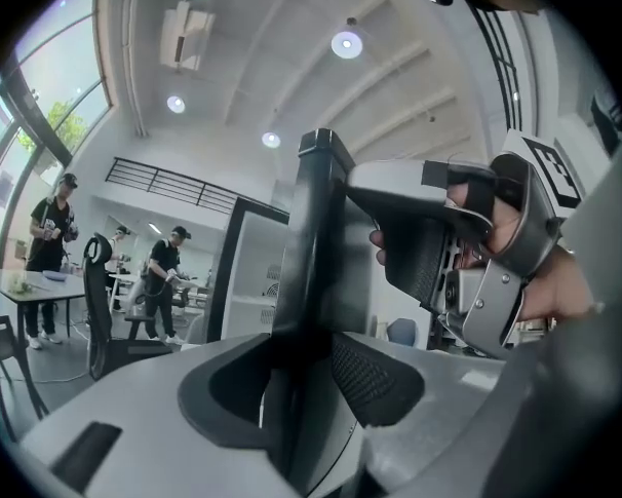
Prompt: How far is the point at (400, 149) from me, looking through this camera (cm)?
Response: 481.7 cm.

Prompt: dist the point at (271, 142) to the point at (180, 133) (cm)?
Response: 313.7 cm.

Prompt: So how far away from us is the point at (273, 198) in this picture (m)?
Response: 5.725 m.

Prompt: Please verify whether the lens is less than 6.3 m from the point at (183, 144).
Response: Yes.

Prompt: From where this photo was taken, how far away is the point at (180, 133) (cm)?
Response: 339.4 cm.

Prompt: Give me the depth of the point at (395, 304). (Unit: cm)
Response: 209.0 cm.

